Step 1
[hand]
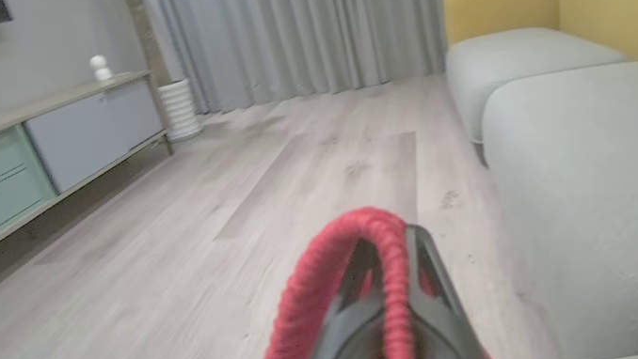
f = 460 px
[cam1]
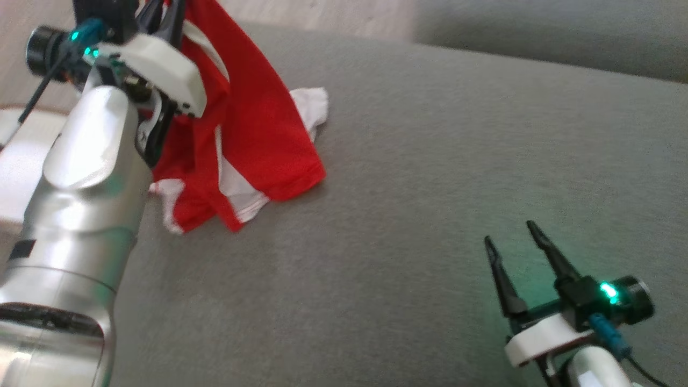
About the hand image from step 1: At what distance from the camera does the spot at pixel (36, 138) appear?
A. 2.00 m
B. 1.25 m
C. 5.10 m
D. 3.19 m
A
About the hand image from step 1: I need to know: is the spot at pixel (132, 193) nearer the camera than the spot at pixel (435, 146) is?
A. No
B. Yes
A
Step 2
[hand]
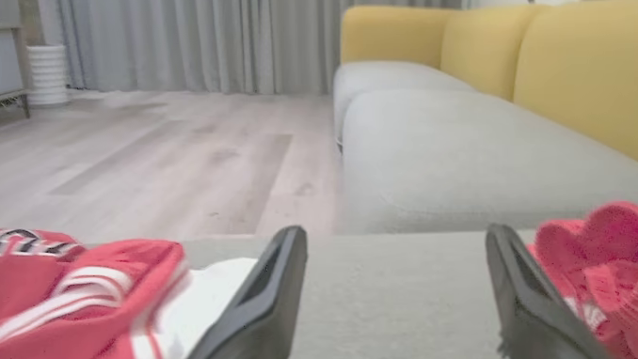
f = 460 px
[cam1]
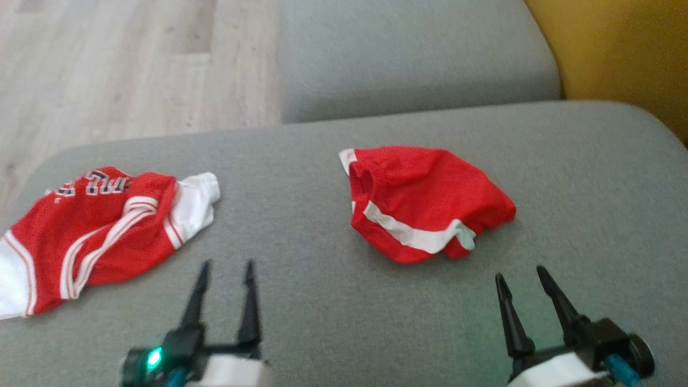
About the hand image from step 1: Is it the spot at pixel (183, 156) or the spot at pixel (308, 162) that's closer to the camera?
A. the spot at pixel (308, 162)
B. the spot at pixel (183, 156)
A
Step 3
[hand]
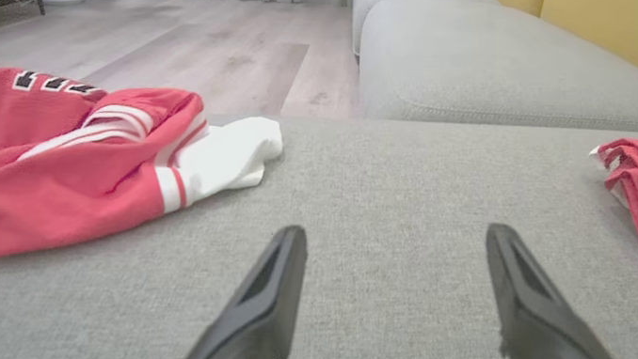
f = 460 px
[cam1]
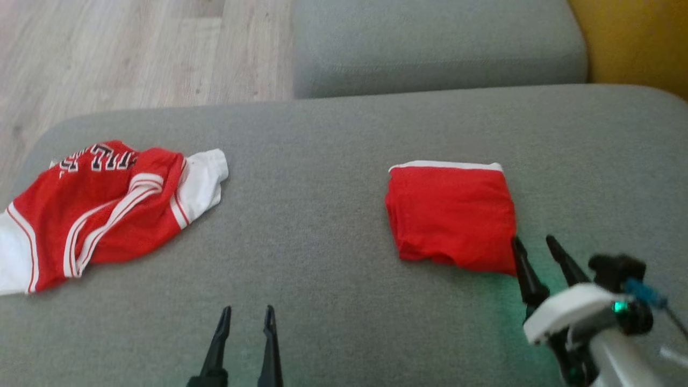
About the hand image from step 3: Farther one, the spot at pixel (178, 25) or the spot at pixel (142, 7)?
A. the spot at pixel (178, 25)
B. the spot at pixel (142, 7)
B
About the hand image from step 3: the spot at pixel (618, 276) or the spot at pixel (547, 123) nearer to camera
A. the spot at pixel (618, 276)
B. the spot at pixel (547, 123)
A
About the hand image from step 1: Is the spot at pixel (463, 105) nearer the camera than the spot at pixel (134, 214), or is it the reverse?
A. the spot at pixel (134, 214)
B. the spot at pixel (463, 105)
B
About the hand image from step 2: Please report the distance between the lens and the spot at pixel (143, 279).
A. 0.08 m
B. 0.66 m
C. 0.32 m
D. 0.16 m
C
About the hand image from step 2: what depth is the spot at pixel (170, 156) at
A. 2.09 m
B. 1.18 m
A
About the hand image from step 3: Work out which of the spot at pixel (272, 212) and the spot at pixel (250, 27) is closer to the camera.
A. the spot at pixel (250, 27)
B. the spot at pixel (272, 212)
B
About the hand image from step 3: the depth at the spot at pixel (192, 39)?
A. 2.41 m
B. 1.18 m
A
